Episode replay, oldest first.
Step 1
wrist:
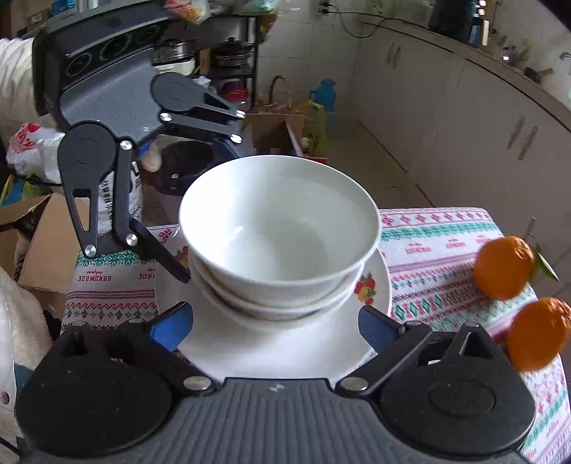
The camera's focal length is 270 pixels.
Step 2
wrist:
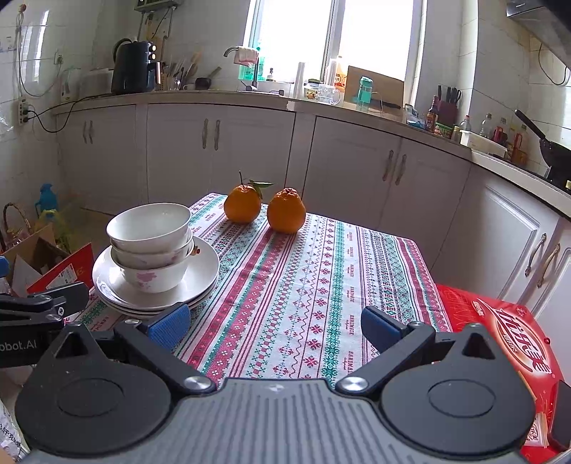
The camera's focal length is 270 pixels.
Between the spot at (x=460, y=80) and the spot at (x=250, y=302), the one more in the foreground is the spot at (x=250, y=302).
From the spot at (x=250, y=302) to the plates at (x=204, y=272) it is 0.08 m.
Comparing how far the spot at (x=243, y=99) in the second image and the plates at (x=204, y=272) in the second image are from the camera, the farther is the spot at (x=243, y=99) in the second image.
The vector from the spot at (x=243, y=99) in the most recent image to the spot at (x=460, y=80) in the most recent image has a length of 1.31 m.
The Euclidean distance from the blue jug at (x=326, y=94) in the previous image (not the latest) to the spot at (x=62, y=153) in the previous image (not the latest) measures 1.55 m.
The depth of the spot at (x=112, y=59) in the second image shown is 1.29 m.
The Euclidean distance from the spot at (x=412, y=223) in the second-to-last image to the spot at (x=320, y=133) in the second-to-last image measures 0.96 m.
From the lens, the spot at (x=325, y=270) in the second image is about 0.47 m away.
